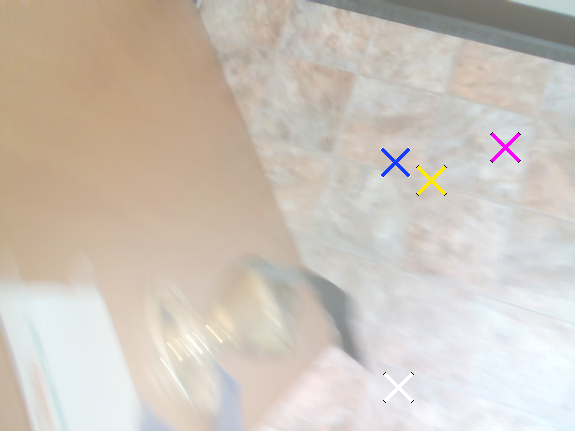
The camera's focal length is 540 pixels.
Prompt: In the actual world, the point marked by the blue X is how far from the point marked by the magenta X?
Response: around 23.0 cm

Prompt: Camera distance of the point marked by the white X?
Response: around 111.7 cm

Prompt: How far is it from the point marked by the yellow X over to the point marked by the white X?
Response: around 43.7 cm

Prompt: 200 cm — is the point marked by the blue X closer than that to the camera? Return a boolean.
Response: true

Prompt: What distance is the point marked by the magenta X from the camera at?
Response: around 116.9 cm

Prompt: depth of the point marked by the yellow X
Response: around 117.5 cm

